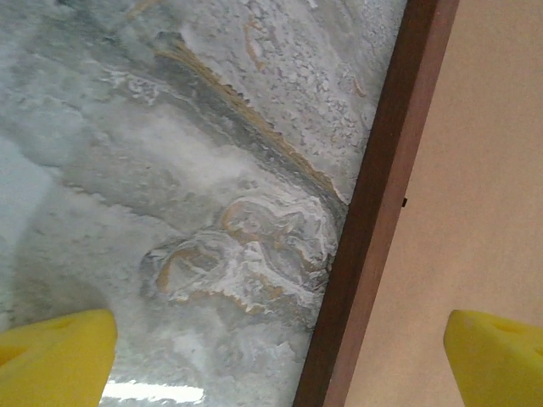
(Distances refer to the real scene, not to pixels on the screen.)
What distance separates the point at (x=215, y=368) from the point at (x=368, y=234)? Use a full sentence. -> A straight line from the point at (x=215, y=368) to the point at (x=368, y=234) would be 0.076 meters long.
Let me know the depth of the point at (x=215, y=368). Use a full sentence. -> The point at (x=215, y=368) lies at roughly 0.118 meters from the camera.
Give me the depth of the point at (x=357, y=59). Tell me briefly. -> The camera depth at the point at (x=357, y=59) is 0.133 meters.
